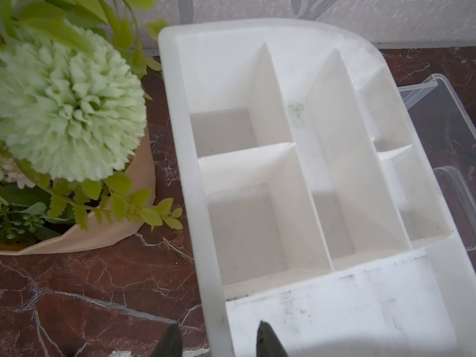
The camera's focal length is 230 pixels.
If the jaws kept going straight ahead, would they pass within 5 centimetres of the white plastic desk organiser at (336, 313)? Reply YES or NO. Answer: NO.
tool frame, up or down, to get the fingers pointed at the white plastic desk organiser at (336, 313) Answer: Down.
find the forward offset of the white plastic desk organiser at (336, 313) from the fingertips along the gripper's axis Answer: 4.3 centimetres.
